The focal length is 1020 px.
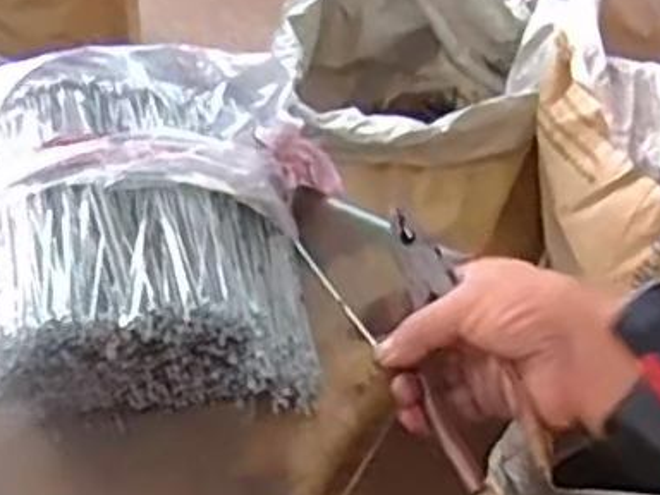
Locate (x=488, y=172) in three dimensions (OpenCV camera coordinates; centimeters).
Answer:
(14.5, -6.9, 95.0)

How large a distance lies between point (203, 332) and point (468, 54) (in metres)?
0.734

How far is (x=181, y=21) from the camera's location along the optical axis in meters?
1.722

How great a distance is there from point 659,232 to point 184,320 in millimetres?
437

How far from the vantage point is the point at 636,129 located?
0.744 m

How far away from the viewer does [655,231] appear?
0.783 metres

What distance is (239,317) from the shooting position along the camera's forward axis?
0.495m

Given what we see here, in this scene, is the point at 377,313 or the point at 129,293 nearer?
the point at 129,293

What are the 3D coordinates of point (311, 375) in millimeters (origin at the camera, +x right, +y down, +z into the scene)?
(-10, 64, 514)

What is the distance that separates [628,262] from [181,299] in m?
0.446

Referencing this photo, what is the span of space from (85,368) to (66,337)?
0.060 feet

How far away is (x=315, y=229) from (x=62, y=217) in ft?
0.613

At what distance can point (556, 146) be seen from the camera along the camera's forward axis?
85.6cm

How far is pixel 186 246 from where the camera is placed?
1.671ft

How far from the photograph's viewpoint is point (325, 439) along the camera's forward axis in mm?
522

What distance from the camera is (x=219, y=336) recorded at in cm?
49.0

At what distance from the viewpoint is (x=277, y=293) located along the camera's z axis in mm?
538

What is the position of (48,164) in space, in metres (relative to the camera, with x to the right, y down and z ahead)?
(-0.149, -0.044, 0.536)

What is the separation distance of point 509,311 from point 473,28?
733 millimetres
